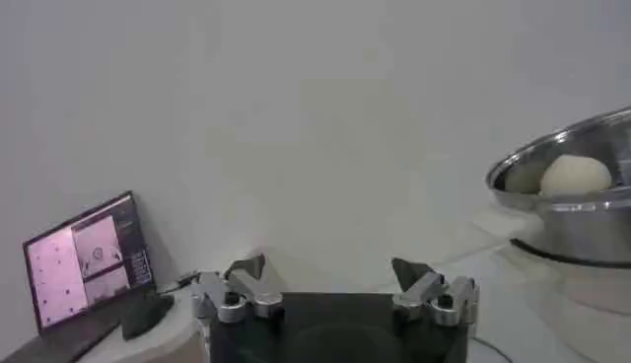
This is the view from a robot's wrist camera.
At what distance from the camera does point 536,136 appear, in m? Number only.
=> 0.642
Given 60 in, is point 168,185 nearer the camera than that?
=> yes
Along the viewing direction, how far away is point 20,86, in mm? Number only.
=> 811
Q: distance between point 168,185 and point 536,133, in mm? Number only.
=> 818
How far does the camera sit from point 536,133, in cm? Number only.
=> 64.1
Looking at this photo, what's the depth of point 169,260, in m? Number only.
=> 0.823
